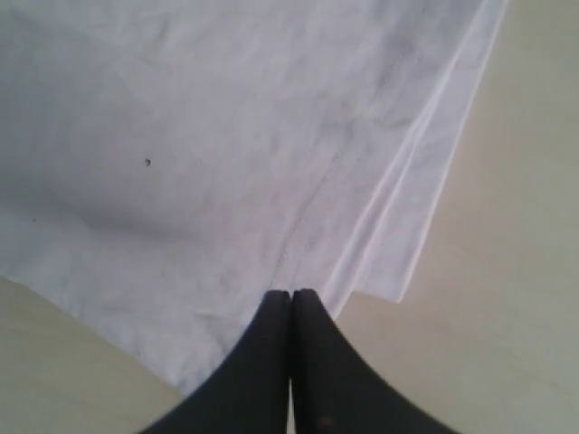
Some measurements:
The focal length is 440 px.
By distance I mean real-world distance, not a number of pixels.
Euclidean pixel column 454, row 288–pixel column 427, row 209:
1.2 inches.
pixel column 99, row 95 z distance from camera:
7.9 inches.
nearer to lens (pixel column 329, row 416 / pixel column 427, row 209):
Pixel column 329, row 416.
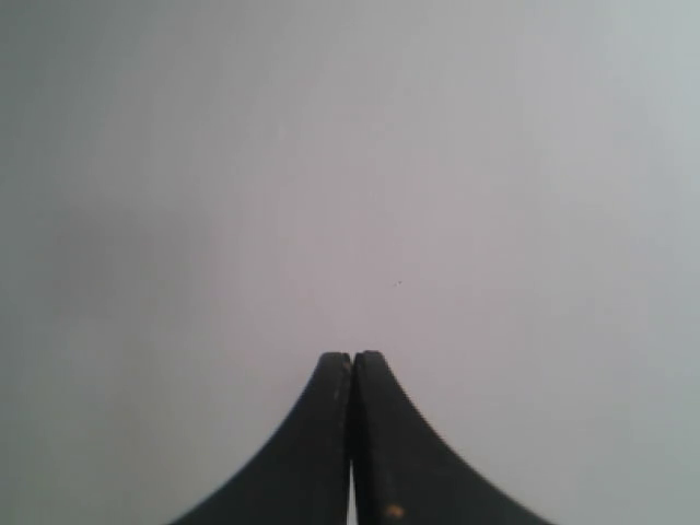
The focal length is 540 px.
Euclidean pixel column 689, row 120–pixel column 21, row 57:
26.9 inches.
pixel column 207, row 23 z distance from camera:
22.3 inches.
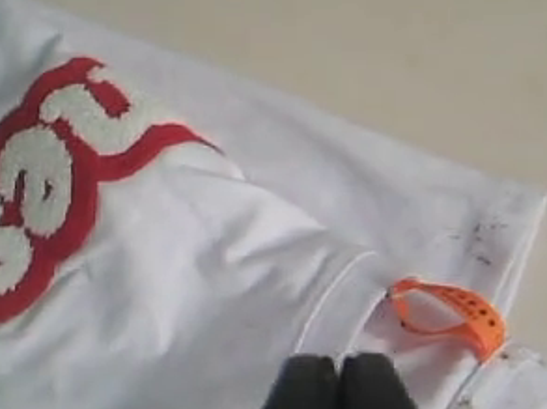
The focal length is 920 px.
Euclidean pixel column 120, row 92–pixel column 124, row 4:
3.5 inches.
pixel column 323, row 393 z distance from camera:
4.1 inches.
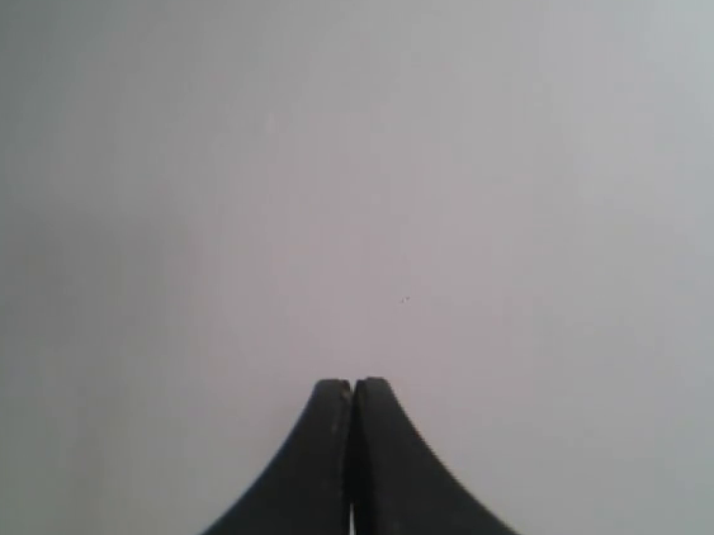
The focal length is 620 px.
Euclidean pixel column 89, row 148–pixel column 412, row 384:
15.6 inches.
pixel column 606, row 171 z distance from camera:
21.9 inches.
